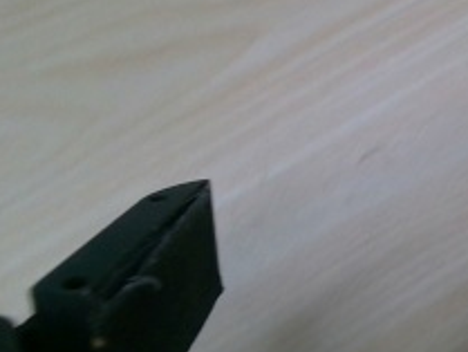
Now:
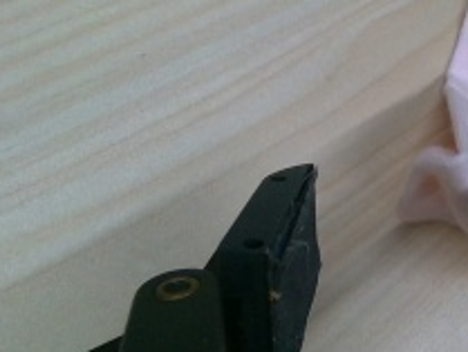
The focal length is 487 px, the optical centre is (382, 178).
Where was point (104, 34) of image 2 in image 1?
out of view
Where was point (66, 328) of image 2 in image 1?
[306, 18]
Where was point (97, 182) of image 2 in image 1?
out of view
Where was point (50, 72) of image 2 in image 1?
out of view
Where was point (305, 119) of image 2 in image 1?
out of view
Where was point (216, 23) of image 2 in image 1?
out of view
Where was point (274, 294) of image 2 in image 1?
on the gripper
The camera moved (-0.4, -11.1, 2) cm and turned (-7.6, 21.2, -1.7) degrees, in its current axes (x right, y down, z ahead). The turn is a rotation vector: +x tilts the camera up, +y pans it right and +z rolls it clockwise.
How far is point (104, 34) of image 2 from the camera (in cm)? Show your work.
In image 1: out of view, so can't triangulate
Depth ≈ 14.1 cm
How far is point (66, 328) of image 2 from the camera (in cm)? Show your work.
In image 1: (306, 18)
Lens distortion: small
Without the rotation = (306, 18) rotated by (7.6, -21.2, 1.7) degrees = (95, -94)
Disparity in y = -94 - 328 = -422 px
Pixels from centre = -94 - 178 = -272 px
Depth = (focal length · move down - pixels from centre · move ahead) / disparity = (487 · (-11.1) - (-272) · 2) / (-422) = (-5405.7 - (-544)) / (-422) = -4861.7 / (-422) = 11.5 cm
